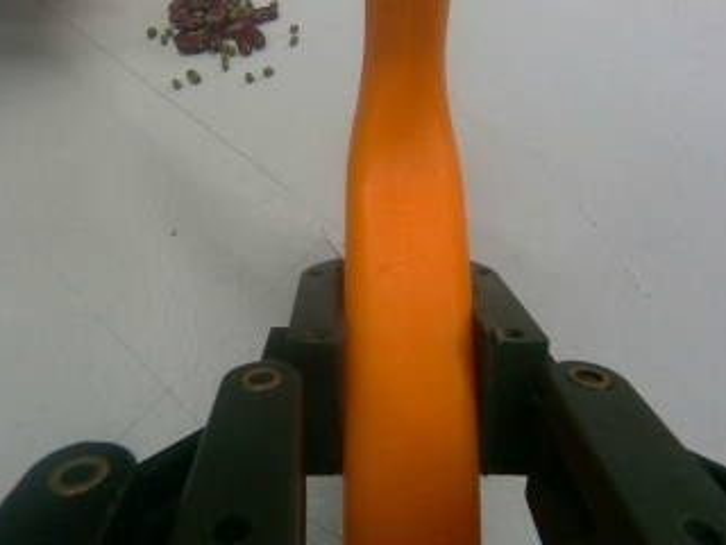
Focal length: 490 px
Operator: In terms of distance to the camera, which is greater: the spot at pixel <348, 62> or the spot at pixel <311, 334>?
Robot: spot at pixel <348, 62>
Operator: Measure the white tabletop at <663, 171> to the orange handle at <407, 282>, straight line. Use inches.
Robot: 7.4
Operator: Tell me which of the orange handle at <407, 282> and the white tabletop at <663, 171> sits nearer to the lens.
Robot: orange handle
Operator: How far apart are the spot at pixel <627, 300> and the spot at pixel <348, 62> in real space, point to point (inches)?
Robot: 6.7
